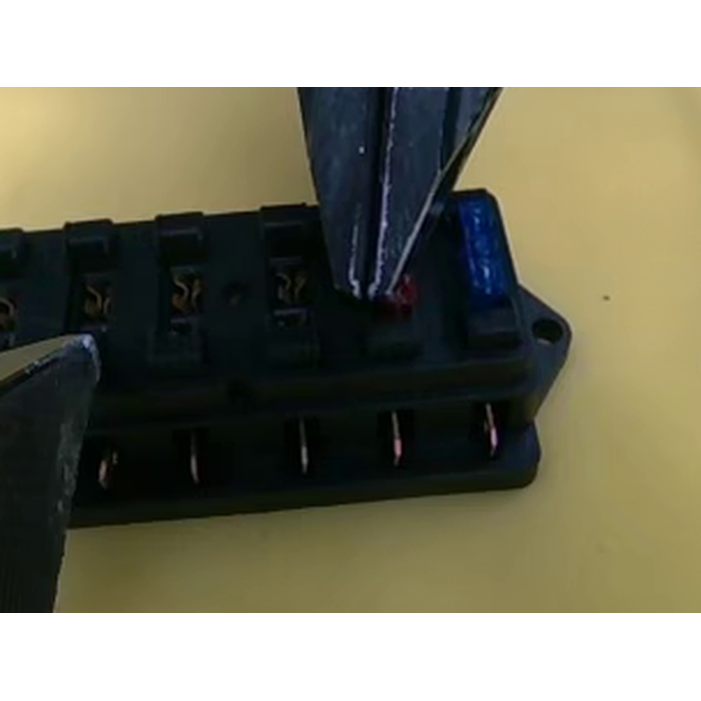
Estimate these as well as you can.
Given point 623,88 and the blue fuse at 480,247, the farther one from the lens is point 623,88.
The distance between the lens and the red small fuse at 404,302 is 13.0 centimetres.
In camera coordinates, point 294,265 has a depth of 13.7 centimetres.
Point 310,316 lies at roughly 13.2 centimetres from the camera.
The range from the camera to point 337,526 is 14.5 centimetres.
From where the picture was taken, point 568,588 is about 13.5 centimetres away.
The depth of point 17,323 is 13.7 centimetres.
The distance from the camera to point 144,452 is 14.0 centimetres.
